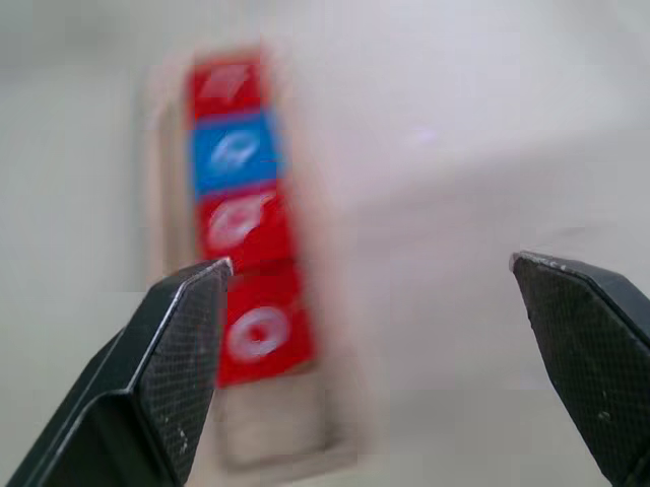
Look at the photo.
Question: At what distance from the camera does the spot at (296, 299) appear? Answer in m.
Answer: 0.123 m

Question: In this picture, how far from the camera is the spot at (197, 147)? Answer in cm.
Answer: 14.7 cm

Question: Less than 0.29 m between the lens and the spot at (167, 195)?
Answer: yes

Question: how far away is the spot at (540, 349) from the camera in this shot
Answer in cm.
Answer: 9.0 cm

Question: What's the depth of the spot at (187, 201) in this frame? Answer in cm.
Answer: 14.3 cm

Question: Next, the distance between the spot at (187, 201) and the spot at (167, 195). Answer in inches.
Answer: 0.3 in

